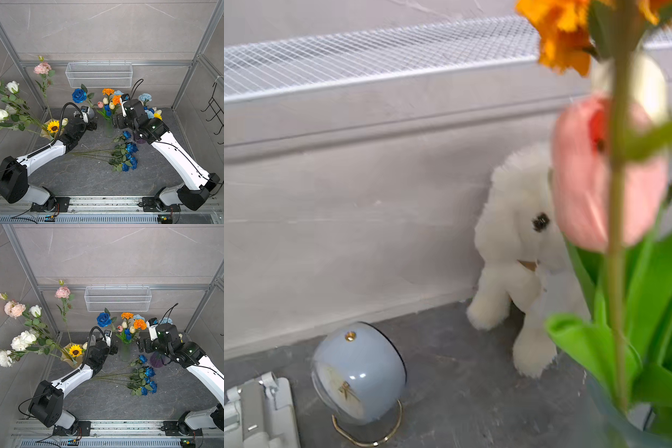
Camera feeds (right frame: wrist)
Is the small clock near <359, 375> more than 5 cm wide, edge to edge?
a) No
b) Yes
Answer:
b
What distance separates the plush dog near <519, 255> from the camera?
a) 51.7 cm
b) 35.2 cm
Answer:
b
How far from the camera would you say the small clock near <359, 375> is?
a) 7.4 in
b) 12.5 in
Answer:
b
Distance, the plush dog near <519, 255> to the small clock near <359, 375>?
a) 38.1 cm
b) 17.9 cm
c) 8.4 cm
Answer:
b
